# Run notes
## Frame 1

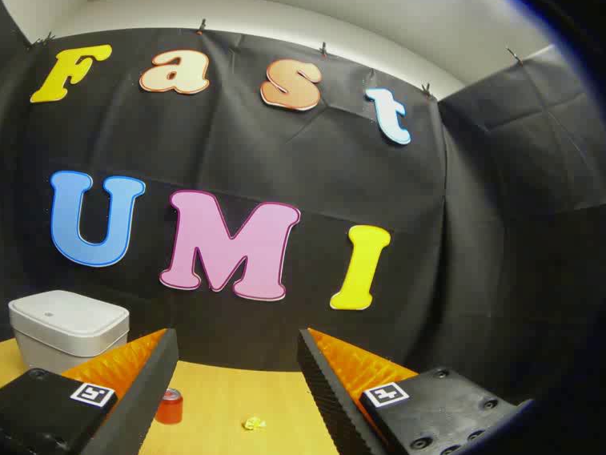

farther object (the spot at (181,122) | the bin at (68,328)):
spot at (181,122)
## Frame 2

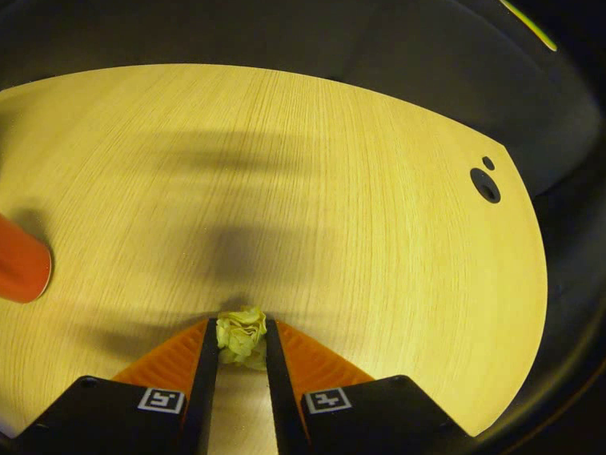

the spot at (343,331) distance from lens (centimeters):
17
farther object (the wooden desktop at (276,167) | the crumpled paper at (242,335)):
wooden desktop
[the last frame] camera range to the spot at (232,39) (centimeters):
25
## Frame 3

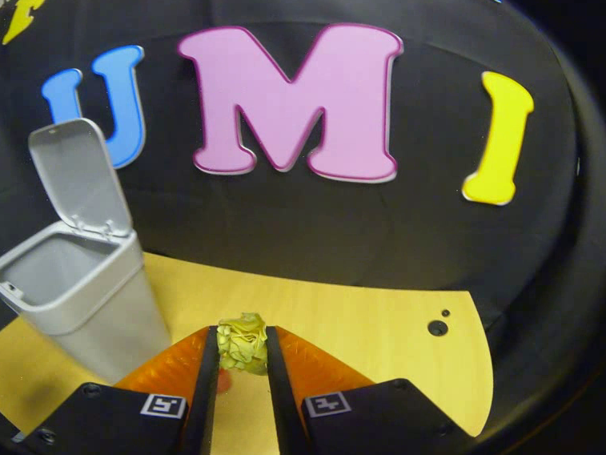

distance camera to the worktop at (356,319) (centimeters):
57
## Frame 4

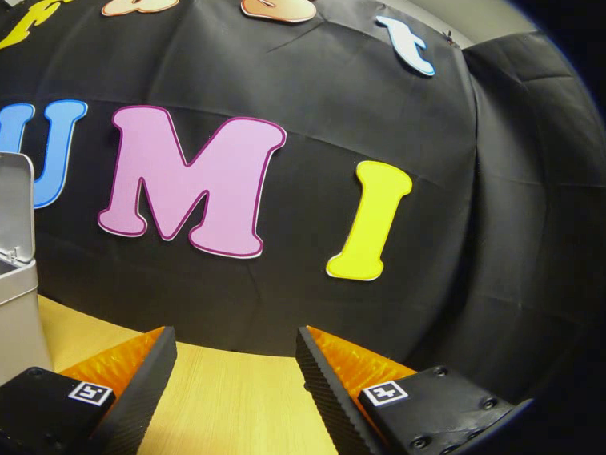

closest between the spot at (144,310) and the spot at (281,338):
spot at (144,310)
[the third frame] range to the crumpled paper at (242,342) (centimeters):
12
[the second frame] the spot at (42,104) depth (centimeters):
19
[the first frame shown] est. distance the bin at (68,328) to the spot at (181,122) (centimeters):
69
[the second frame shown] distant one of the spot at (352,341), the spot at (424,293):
spot at (424,293)
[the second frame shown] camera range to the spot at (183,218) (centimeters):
17
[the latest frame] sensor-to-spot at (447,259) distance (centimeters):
72
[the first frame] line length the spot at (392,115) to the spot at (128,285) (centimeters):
116
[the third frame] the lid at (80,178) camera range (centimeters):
25
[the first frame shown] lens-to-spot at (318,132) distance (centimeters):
79
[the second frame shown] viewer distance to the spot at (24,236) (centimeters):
9
